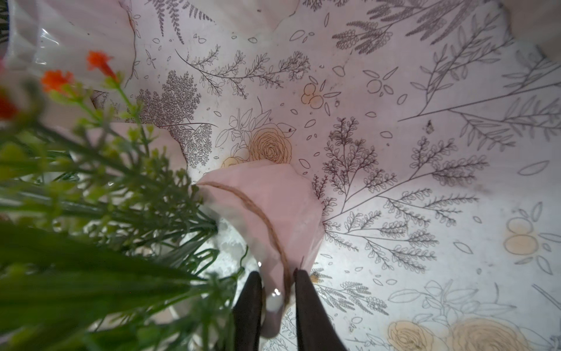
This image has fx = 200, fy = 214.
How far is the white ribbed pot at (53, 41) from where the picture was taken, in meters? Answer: Close to 0.158 m.
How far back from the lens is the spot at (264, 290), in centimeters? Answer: I'd say 8.5 cm.
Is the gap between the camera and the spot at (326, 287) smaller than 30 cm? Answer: yes
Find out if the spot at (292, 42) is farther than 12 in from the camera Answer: no
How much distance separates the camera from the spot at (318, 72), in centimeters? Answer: The spot at (318, 72) sits about 13.6 cm away.
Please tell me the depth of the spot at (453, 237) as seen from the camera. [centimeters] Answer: 11.9 cm.
